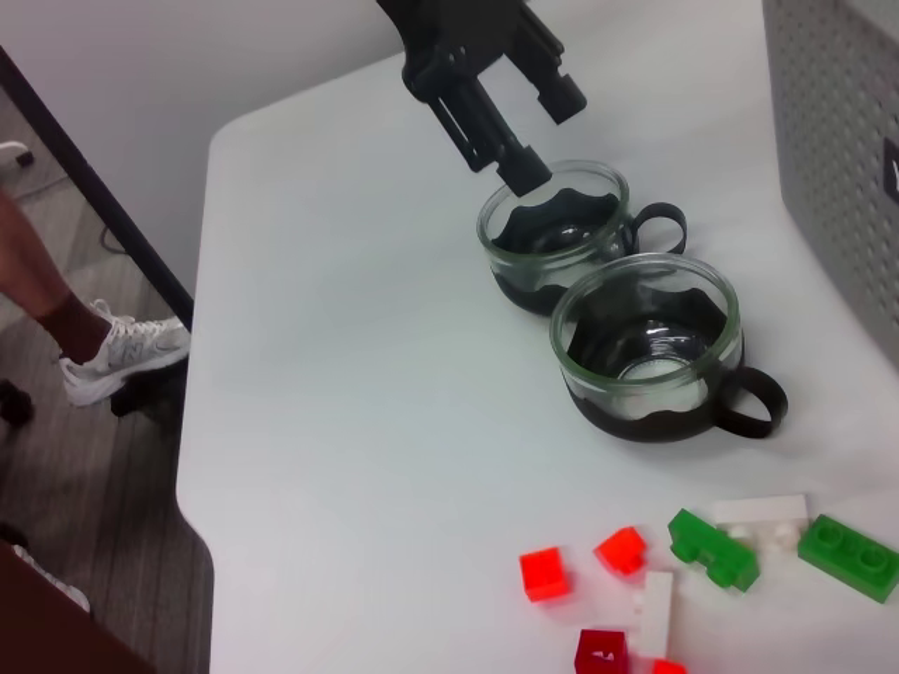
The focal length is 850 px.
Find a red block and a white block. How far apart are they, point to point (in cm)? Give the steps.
Red block: pixel (622, 551), depth ≈ 31.7 cm
White block: pixel (760, 523), depth ≈ 30.7 cm
Gap across the image ≈ 4.9 cm
Depth gap = 31.7 - 30.7 = 1.0 cm
Total distance = √(gap across the image² + depth gap²) = √(4.9² + 1.0²) = 5.0 cm
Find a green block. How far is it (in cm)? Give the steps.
Pixel: (857, 560)
Edges: (839, 579), (862, 535)
Apparent span = √((862 - 839)² + (579 - 535)²) = 50 px
Physical span ≈ 1.7 cm
Depth = focal length × physical span / apparent span = 850 × 1.7 / 50 = 28.9 cm
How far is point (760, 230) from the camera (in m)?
0.420
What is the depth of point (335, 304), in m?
0.492
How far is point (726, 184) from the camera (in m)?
0.452
